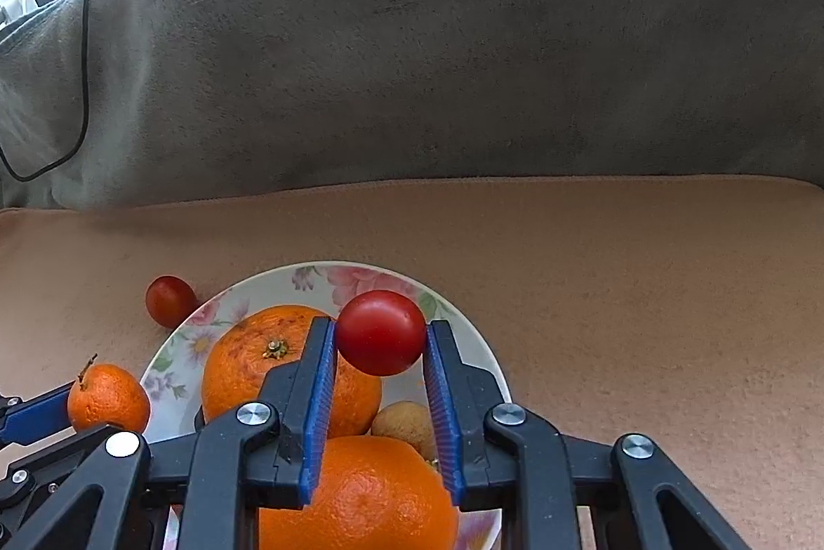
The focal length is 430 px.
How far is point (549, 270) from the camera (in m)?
0.20
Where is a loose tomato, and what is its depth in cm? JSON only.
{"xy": [168, 300], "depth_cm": 23.1}
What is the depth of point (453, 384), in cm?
8.9
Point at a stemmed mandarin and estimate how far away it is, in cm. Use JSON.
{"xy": [109, 400], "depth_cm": 13.3}
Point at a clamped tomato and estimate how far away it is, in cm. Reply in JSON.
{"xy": [381, 333], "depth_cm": 10.9}
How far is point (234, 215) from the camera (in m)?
0.28
